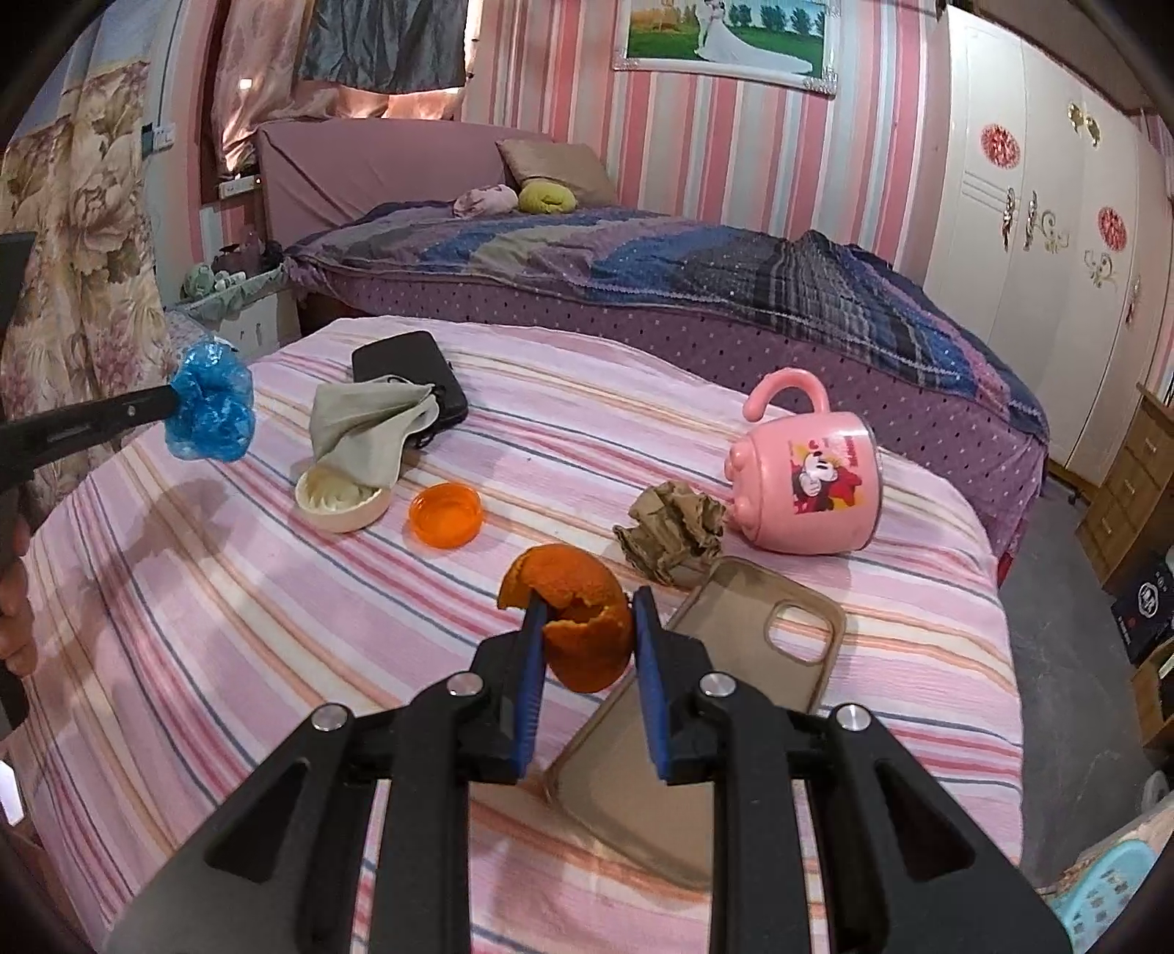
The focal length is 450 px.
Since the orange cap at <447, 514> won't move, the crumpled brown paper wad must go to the left in the image to meet it.
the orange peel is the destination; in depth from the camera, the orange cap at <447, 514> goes closer
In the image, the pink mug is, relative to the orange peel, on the right.
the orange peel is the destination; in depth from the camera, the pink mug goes closer
